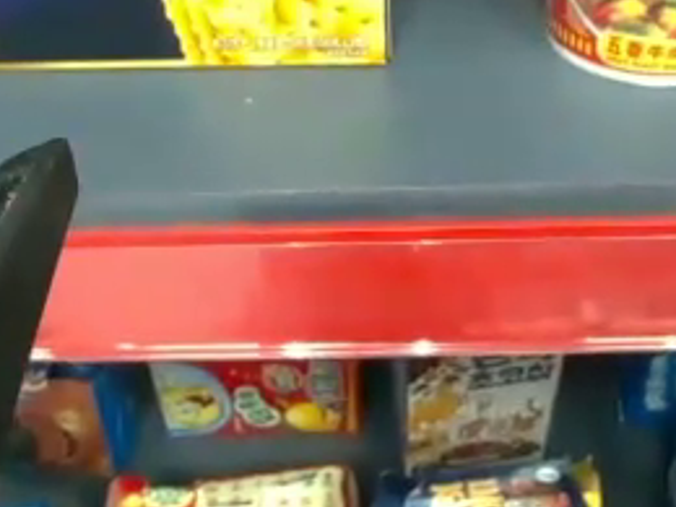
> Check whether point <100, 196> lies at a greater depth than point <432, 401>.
nope
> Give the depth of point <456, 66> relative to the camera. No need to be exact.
It's about 29 centimeters away.
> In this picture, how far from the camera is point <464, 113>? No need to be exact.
The camera is 27 centimeters from point <464, 113>.
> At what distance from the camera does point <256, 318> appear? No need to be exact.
Depth: 24 centimeters.
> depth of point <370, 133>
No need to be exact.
Point <370, 133> sits about 26 centimeters away.
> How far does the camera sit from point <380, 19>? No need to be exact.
About 28 centimeters.
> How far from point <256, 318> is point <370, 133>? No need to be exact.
I get 7 centimeters.
